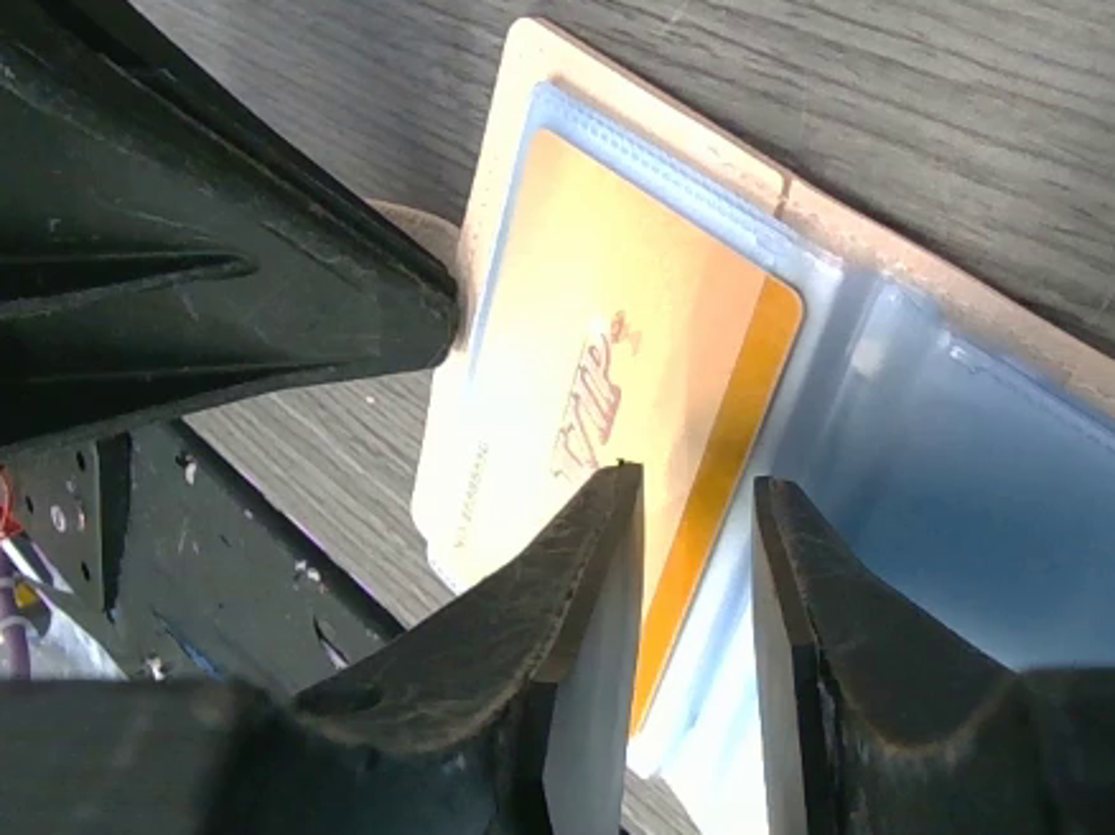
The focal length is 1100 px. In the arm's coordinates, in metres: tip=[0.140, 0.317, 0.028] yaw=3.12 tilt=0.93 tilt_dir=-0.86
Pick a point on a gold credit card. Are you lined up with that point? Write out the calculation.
Gold credit card: at (637, 334)
Where the gripper would land if lowered straight down: (734, 484)
Gap right in the image ≈ -0.018 m
Gap up in the image ≈ 0.019 m
Image right, in the arm's axes = (cos(yaw), sin(yaw)) = (cos(3.12), sin(3.12)) = (-1.000, 0.022)
Image up, in the arm's axes = (-sin(yaw), cos(yaw)) = (-0.022, -1.000)
Move = gap right × image right + gap up × image up = -0.018 × (-1.000, 0.022) + 0.019 × (-0.022, -1.000) = (0.018, -0.019) m
New position = tip + move = (0.140, 0.317) + (0.018, -0.019) = (0.158, 0.298) m
Length of the move = √(0.018² + (-0.019)²) = 0.026 m
Lined up (within 0.02 m)? 0.026 ≥ 0.02, so no
